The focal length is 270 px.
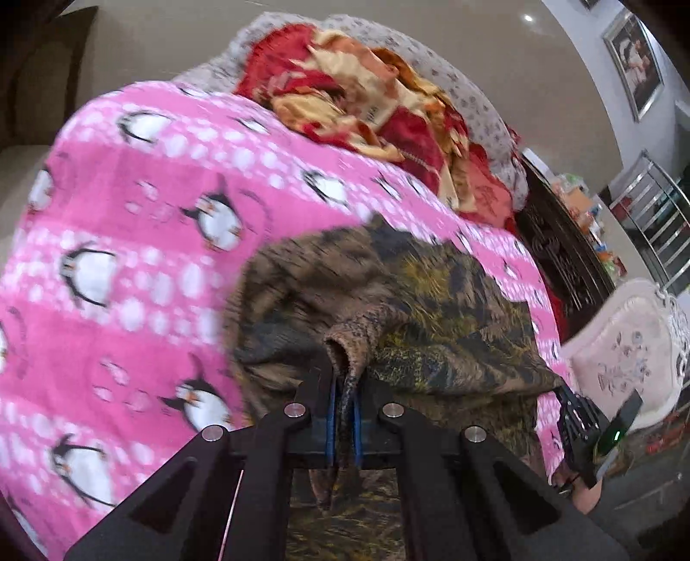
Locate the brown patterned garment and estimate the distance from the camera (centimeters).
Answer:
[388, 294], 25.7 centimeters

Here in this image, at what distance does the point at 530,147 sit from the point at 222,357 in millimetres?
1753

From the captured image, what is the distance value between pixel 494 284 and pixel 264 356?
1.215 feet

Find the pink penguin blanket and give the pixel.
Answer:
[151,241]

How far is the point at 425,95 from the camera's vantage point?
2.078 ft

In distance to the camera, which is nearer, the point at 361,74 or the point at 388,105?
the point at 361,74

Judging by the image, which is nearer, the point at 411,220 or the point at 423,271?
the point at 423,271

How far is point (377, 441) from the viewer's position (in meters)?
0.068

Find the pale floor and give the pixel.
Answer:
[517, 77]

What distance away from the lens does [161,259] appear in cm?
16.1

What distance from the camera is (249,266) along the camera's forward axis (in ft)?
0.573

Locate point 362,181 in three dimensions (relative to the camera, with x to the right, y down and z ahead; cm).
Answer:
(2.0, -13.0, 30.8)

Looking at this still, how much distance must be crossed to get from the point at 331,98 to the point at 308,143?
0.747ft

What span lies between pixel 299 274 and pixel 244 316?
50mm

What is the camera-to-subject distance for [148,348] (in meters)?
0.141

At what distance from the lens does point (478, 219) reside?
820 mm

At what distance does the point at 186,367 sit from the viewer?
153 millimetres

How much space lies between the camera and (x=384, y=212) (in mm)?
290

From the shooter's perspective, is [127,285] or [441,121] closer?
[127,285]

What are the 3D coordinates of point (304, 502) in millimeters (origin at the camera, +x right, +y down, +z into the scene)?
(-29, 150, 138)
